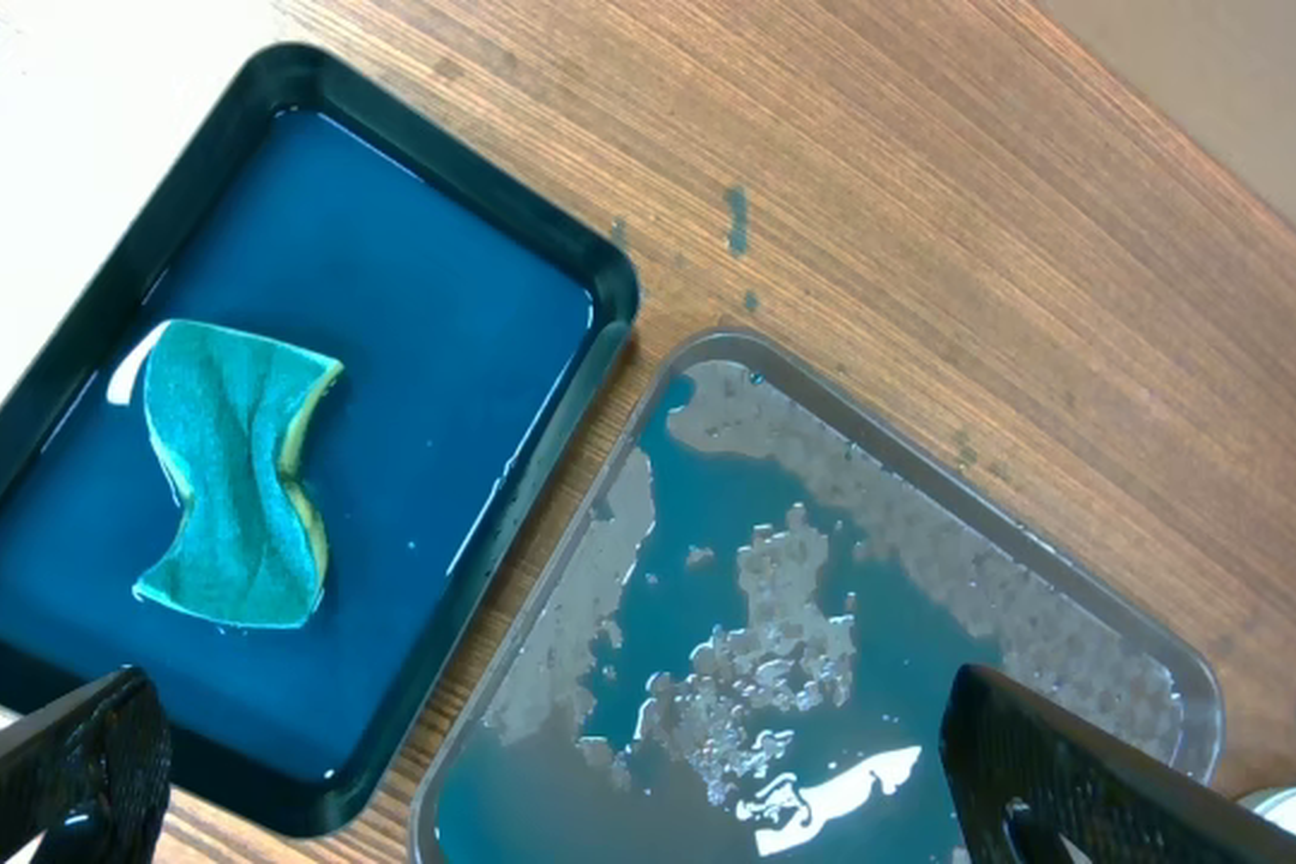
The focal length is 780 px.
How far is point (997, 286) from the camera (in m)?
0.44
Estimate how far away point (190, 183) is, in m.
0.31
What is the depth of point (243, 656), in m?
0.32
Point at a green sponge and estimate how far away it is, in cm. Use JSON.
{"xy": [236, 385], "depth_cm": 29.9}
